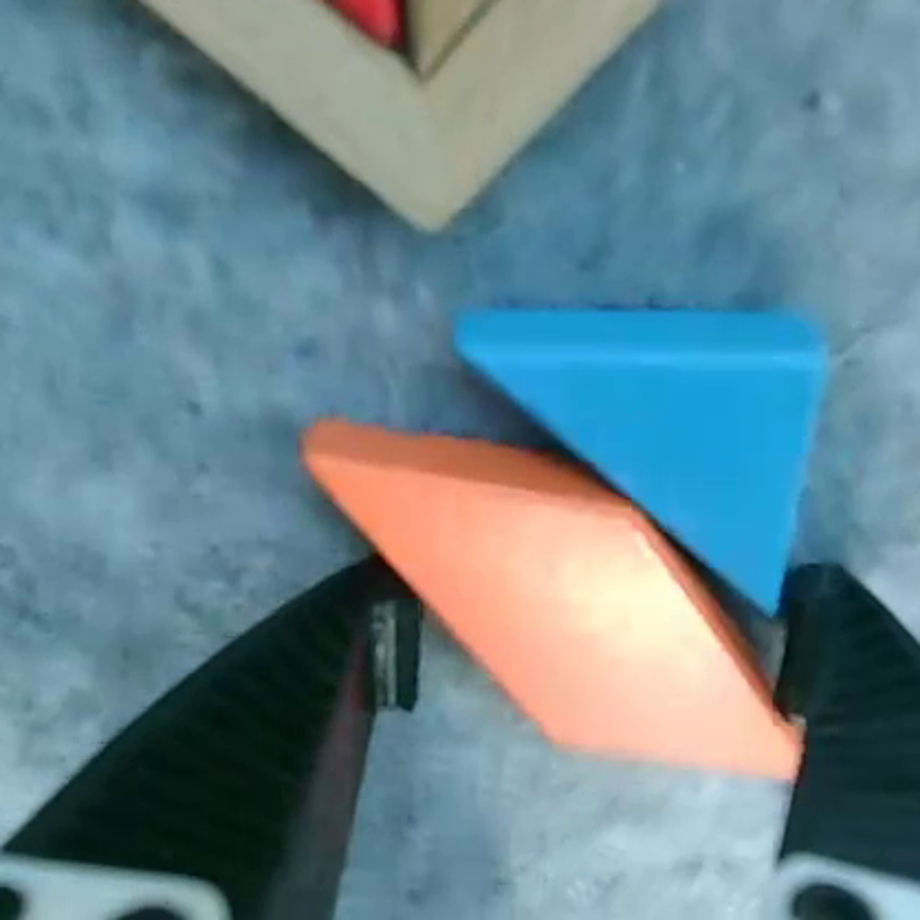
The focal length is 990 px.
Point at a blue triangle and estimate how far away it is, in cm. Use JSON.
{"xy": [676, 417], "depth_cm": 9.4}
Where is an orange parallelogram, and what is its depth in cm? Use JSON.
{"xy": [566, 601], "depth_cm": 10.7}
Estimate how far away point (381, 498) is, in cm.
10.1
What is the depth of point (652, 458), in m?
0.097
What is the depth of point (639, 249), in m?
0.096
